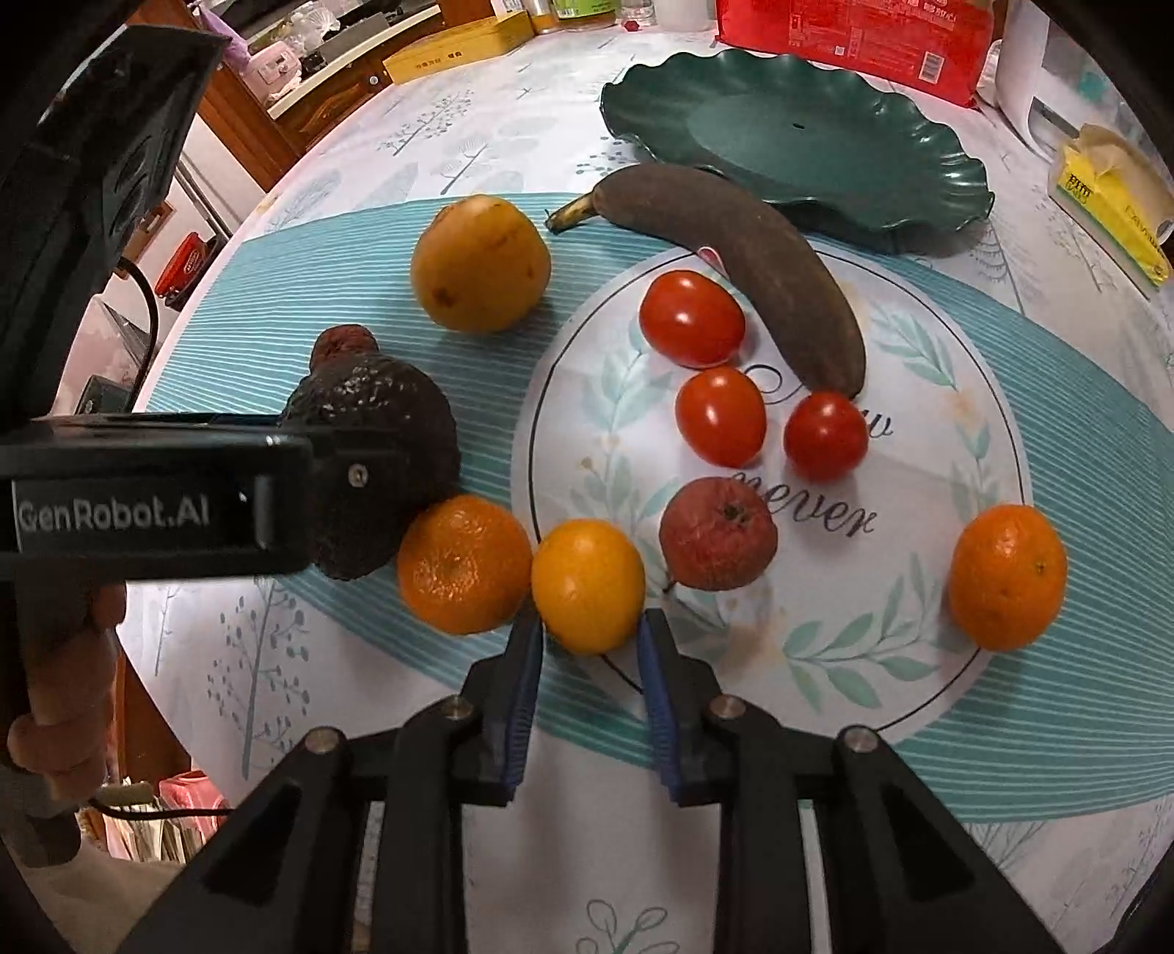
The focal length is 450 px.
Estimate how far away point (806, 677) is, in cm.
11.7
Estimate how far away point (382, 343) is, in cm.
18.5
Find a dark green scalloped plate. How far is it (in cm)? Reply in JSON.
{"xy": [853, 164], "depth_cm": 16.4}
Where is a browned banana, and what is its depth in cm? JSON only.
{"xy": [687, 207], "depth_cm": 14.2}
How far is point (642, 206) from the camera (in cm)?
15.3
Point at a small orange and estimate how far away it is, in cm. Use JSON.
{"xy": [462, 564], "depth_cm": 11.3}
